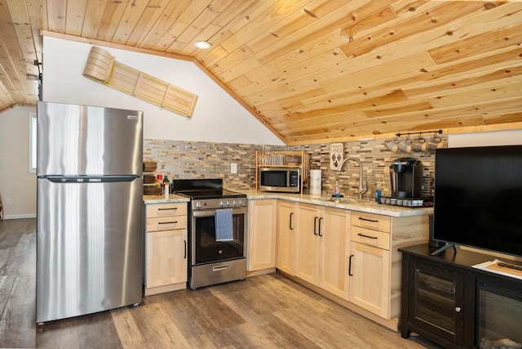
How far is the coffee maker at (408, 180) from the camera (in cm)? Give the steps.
Edges: (406, 157), (406, 198)
Actual size ≈ 35.3 cm
Size in the image = 198 − 157 = 41 px
Focal length ≈ 340 px
Distance from the camera = focal length × actual size / size in the image = 340 × 35.3 / 41 = 292.7 cm
